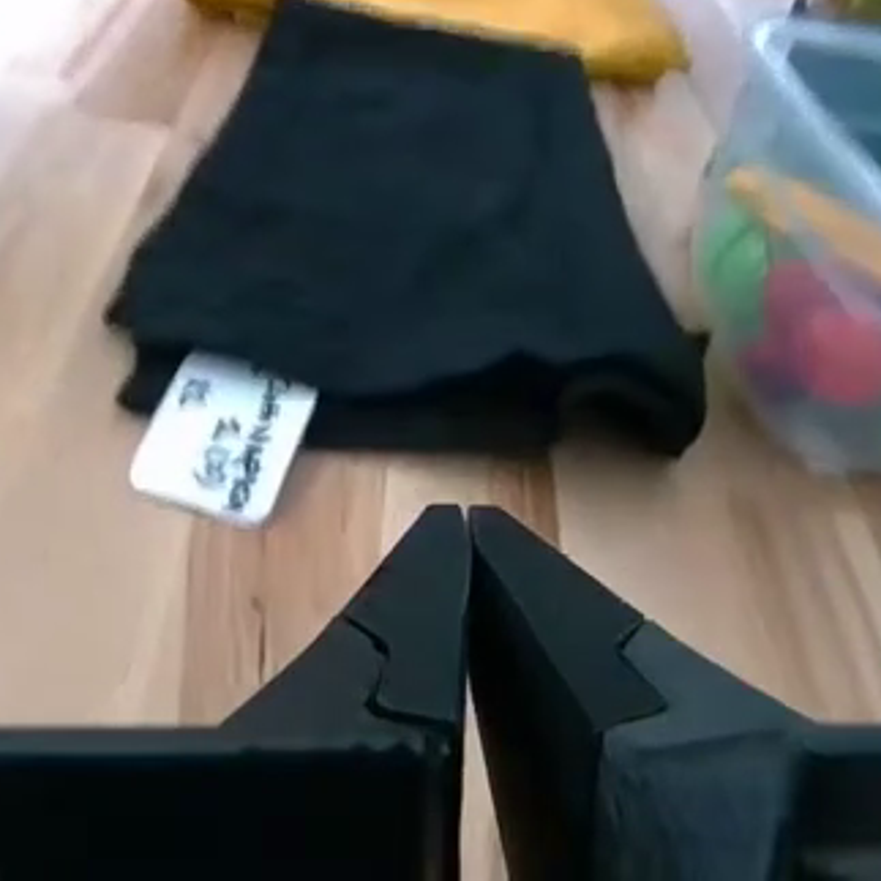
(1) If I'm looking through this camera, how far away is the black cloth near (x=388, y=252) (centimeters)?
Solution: 27.6 cm
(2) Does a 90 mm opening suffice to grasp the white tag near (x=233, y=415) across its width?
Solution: yep
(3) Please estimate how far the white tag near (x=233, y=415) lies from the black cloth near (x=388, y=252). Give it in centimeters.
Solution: 8.2 cm
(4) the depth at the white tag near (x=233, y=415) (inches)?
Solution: 8.8 in
